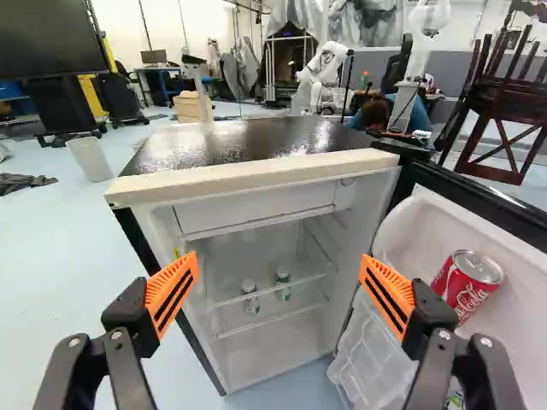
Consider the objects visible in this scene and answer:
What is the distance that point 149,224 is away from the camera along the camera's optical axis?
0.28 metres

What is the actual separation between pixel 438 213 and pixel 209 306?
546 millimetres

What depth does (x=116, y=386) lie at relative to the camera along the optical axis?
80 mm

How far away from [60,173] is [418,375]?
3217 mm

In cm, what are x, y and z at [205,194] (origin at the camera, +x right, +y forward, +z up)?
(-10.3, 27.6, 2.5)

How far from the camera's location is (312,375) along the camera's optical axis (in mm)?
714

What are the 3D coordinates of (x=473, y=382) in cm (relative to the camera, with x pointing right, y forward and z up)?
(9.3, 9.5, -8.3)

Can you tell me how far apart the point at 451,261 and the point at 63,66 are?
4164 mm

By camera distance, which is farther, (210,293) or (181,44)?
(181,44)

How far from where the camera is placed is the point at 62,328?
2.667 ft

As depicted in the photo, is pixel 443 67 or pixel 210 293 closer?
pixel 210 293

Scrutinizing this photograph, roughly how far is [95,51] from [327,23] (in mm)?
3035

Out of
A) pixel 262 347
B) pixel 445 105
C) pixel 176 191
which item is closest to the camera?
pixel 176 191

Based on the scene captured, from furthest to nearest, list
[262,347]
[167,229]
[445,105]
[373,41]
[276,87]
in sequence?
1. [276,87]
2. [373,41]
3. [445,105]
4. [262,347]
5. [167,229]

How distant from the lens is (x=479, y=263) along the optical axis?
246 mm

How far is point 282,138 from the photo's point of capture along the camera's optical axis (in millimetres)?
422

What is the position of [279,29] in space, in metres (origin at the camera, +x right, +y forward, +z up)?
(-0.054, 4.024, 3.654)

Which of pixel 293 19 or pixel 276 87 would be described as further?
pixel 276 87

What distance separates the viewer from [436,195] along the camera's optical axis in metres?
0.30

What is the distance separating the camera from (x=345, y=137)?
44.0 cm

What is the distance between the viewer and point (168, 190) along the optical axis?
25.9 centimetres

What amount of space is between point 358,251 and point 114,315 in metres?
0.49

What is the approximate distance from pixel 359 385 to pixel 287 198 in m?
0.53
